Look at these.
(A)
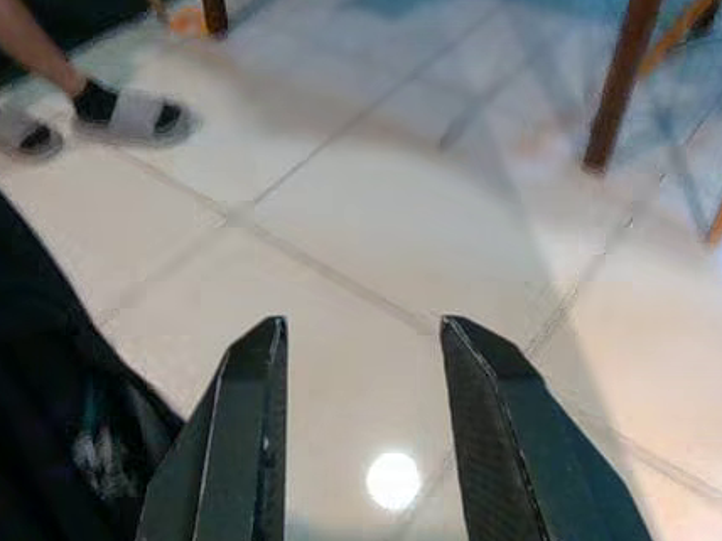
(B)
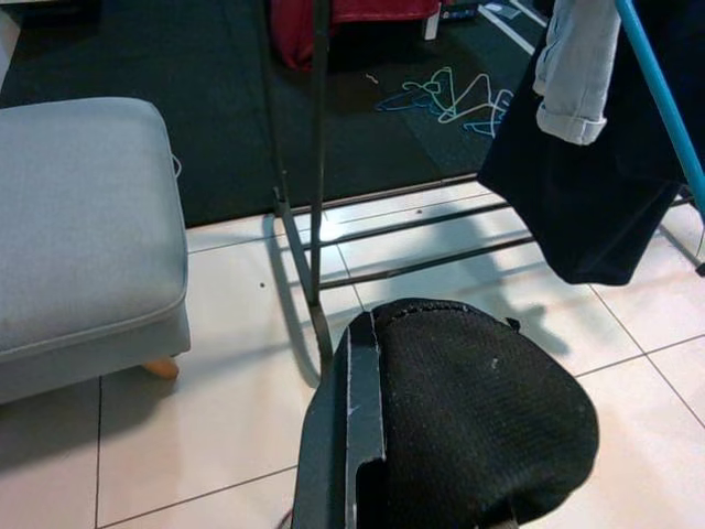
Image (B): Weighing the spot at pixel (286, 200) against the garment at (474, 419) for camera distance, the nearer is the garment at (474, 419).
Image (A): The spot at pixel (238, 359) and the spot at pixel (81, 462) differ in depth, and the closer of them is the spot at pixel (238, 359).
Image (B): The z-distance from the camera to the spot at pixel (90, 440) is 32.5 inches.
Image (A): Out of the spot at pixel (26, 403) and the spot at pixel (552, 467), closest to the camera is the spot at pixel (552, 467).
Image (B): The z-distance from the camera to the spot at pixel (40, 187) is 27.6 inches.
